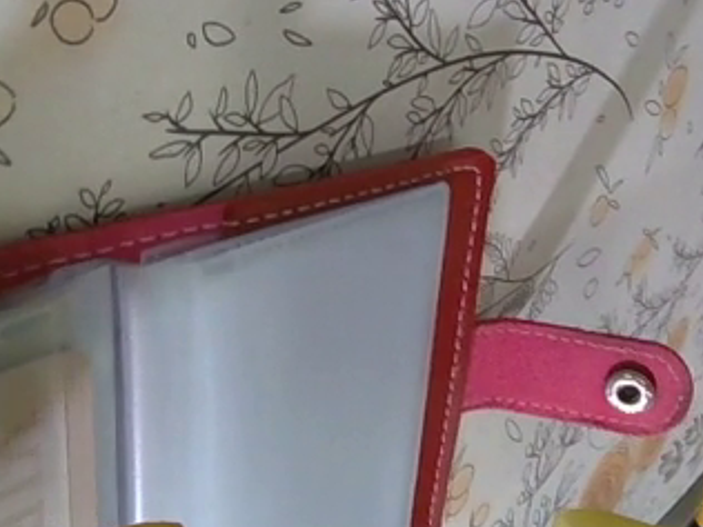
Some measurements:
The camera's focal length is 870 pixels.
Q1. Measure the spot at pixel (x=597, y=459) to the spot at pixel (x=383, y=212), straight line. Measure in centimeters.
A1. roughly 17.5 cm

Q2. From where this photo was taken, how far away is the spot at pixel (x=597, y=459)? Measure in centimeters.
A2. roughly 27.5 cm

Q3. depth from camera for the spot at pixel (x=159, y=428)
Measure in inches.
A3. roughly 4.4 in

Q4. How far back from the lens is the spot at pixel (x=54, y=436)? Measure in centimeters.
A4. roughly 9.7 cm

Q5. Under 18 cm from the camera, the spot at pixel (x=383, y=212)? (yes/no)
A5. yes

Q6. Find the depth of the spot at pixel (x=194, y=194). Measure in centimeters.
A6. roughly 11.4 cm

